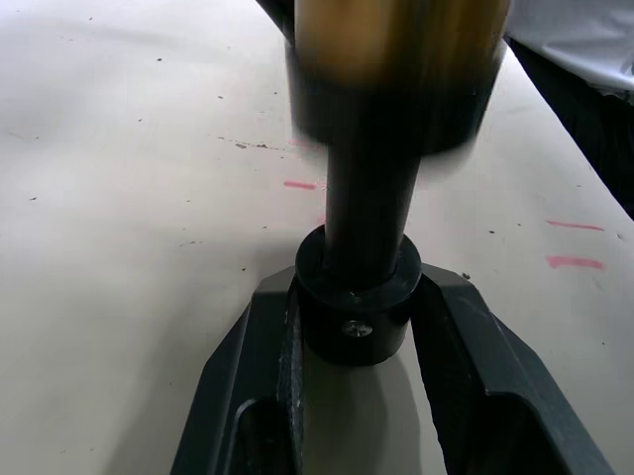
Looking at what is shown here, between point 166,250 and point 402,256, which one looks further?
point 166,250

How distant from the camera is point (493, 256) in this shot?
0.129 meters

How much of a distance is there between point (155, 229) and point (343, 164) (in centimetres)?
8.2

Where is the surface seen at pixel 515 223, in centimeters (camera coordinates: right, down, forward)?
(7.3, -0.5, 14.4)

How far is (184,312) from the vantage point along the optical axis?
10.3 centimetres

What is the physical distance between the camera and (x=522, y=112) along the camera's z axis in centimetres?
21.1

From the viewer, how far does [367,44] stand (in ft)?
0.172

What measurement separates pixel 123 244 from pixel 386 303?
8.3cm

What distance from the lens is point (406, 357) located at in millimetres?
98

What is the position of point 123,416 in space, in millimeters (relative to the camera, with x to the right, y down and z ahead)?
(-43, 39, 85)

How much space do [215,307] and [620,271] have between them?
134 mm

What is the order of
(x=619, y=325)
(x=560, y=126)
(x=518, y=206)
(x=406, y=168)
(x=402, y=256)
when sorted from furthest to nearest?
(x=560, y=126), (x=518, y=206), (x=619, y=325), (x=402, y=256), (x=406, y=168)

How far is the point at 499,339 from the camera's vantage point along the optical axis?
0.064m

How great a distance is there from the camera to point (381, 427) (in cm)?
8.8

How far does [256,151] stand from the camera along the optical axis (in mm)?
158

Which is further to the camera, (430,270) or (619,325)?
(619,325)

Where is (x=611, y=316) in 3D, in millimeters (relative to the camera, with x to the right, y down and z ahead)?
(89, 24, 117)

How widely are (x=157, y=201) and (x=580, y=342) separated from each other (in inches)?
5.38

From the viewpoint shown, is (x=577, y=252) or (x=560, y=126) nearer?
(x=577, y=252)

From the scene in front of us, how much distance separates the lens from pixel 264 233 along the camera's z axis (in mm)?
127

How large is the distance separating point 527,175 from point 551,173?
13 millimetres

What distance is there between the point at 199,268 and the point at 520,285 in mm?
99

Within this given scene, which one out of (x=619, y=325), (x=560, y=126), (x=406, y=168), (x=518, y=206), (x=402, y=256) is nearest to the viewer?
(x=406, y=168)
